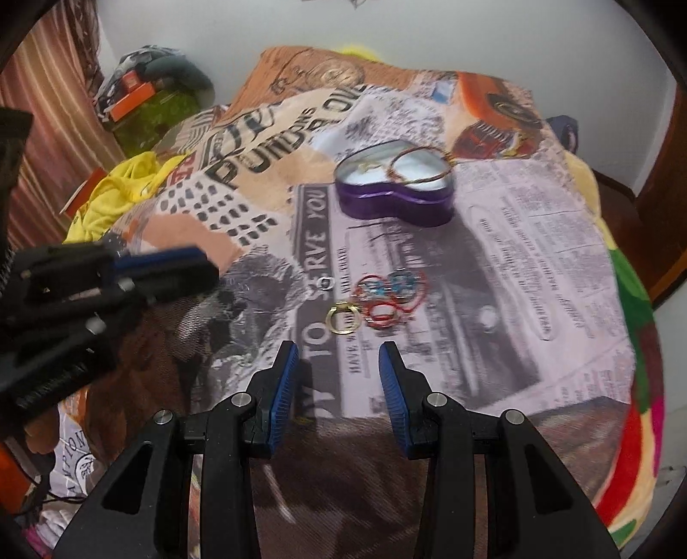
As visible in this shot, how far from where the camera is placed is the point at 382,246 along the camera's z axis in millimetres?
189

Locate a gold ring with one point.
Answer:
(340,320)

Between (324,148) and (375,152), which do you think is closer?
(375,152)

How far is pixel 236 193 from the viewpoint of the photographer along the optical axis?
8.34 inches

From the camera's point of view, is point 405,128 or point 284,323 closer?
point 284,323

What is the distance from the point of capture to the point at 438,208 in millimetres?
185

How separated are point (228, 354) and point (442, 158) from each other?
22.4 centimetres

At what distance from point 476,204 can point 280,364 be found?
0.686 ft

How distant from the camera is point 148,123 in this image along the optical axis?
3.280ft

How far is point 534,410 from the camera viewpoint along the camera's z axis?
0.100 metres

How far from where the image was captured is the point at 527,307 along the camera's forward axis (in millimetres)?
137

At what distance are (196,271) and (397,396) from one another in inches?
3.95

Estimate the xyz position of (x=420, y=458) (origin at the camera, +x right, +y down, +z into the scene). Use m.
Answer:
(0.026, 0.053, 0.065)

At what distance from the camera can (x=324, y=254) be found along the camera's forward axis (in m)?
0.192

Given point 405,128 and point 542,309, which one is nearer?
point 542,309

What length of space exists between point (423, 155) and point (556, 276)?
0.155 m

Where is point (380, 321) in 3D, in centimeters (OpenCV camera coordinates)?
(2.6, 2.1, 15.1)

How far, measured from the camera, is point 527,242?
171 mm
